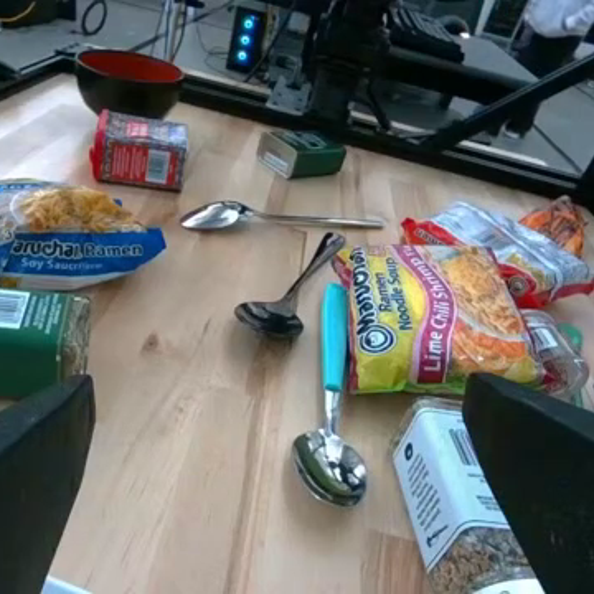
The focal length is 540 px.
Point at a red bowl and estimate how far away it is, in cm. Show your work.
Pixel: (131, 83)
Endpoints: (76, 78), (180, 88)
Size in the image = √((180 − 76)² + (88 − 78)²) = 104 px
Actual size ≈ 10.5 cm
Depth = focal length × actual size ÷ size in the image = 540 × 10.5 ÷ 104 = 54.5 cm
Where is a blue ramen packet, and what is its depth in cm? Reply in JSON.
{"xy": [38, 233], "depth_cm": 32.2}
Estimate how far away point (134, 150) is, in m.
0.463
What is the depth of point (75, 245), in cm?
33.3
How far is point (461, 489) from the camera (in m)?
0.224
